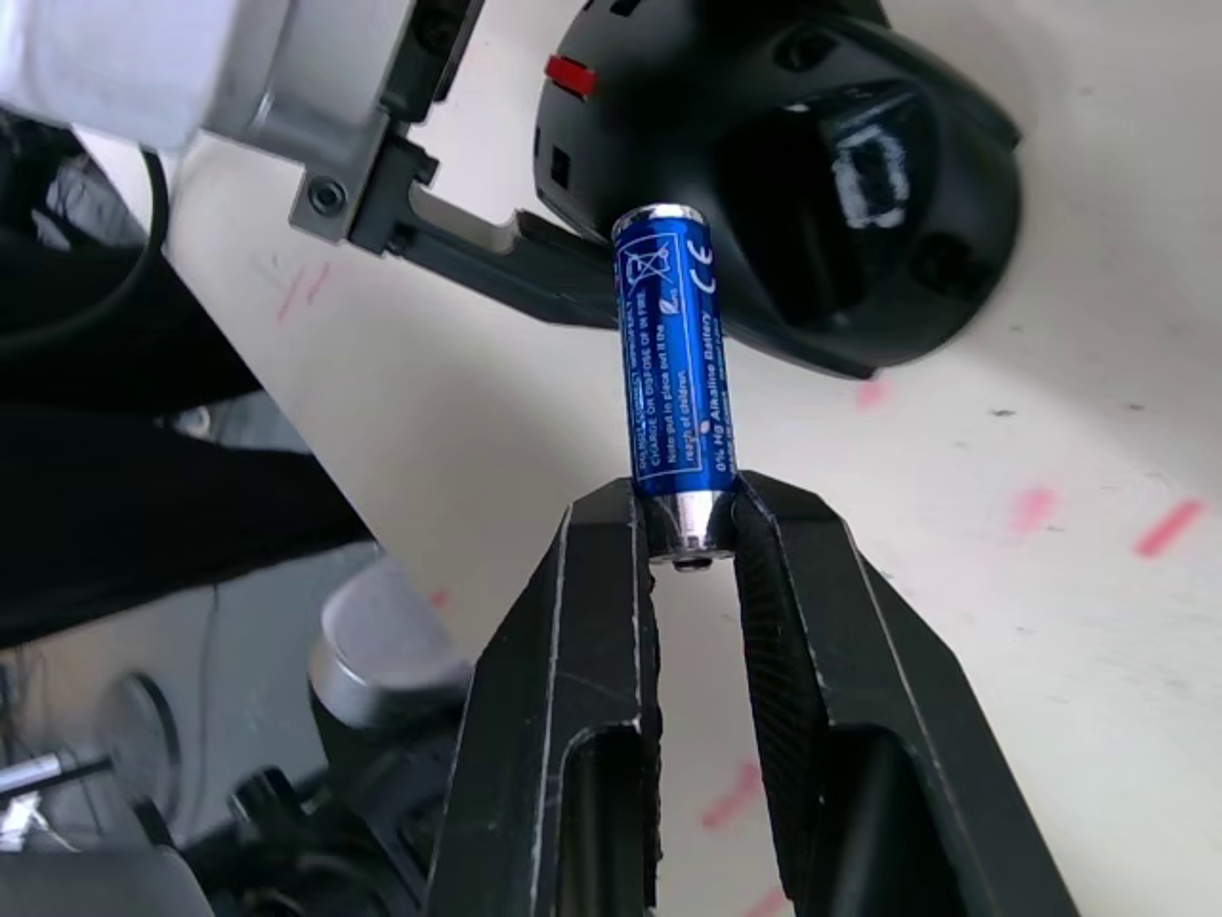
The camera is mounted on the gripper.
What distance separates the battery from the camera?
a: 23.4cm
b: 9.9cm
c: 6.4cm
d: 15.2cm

b

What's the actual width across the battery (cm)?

1.4cm

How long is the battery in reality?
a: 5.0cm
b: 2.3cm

a

